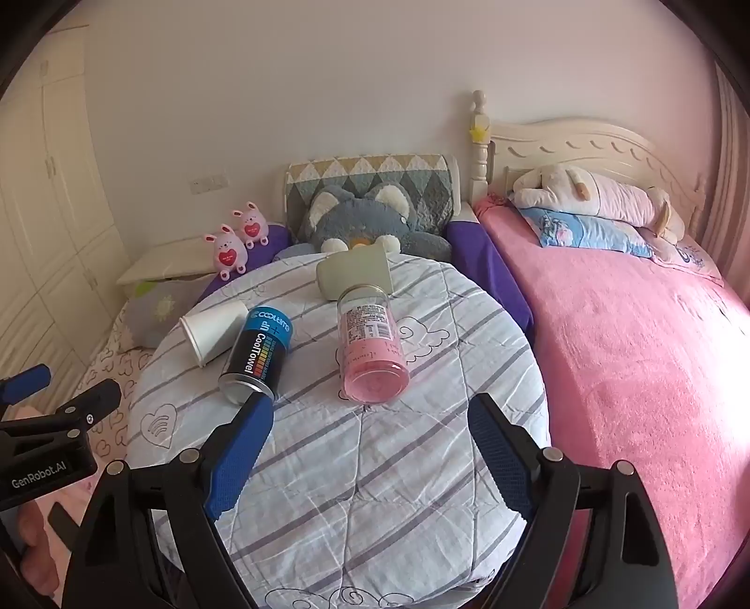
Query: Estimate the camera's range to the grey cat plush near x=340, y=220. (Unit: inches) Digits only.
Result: 38.4
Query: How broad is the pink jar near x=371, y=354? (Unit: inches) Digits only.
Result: 2.4
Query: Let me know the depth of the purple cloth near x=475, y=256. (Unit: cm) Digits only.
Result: 80.4
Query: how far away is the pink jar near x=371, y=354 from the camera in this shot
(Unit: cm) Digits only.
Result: 26.9
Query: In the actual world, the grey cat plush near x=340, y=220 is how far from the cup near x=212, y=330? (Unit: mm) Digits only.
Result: 746
